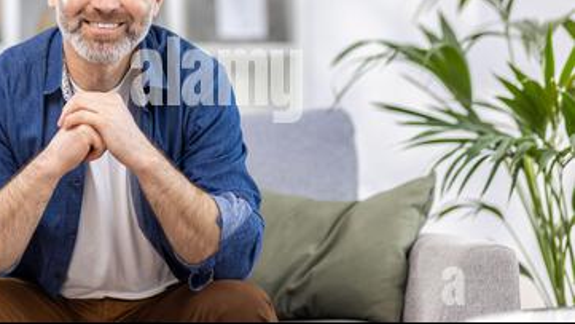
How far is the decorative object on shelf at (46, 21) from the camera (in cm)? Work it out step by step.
Edges: (52, 10), (35, 32)
Real size ≈ 9.4 cm
Size in pixels = √((52 - 35)² + (32 - 10)²) = 28 px
Focal length ≈ 1200 px
Depth = focal length · real size / size in pixels = 1200 · 9.4 / 28 = 402.9 cm
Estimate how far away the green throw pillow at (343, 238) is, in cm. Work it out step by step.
Edges: (262, 214), (428, 214)
Real size ≈ 33.6 cm
Size in pixels = 428 - 262 = 166 px
Depth = focal length · real size / size in pixels = 1200 · 33.6 / 166 = 242.9 cm
